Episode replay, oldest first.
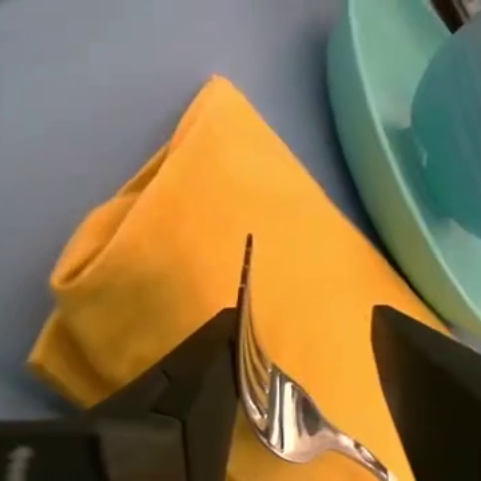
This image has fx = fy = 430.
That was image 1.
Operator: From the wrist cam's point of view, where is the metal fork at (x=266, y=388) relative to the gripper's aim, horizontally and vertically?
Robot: Left by 0.009 m and down by 0.015 m.
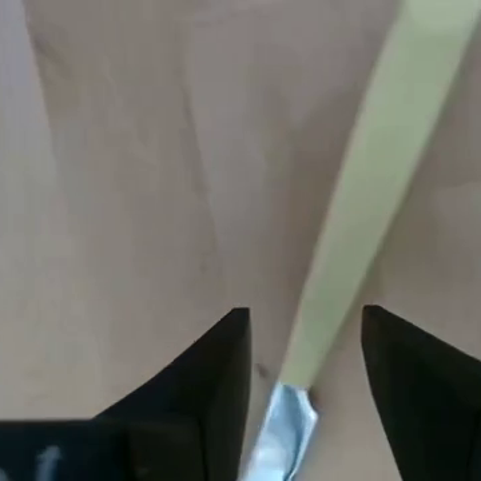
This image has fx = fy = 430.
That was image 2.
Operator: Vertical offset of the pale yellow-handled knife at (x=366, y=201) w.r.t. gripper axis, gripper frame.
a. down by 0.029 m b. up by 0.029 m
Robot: b.
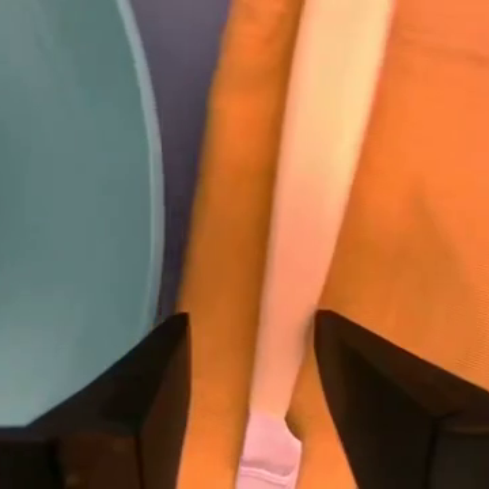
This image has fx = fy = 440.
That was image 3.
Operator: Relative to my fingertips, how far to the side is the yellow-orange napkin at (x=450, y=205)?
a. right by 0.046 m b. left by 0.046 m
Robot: a.
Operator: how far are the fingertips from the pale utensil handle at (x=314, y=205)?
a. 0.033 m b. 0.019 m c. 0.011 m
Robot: a.
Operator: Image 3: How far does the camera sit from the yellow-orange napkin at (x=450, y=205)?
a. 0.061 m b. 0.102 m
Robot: b.
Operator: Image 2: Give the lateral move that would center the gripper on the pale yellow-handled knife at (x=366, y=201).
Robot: Right by 0.015 m.
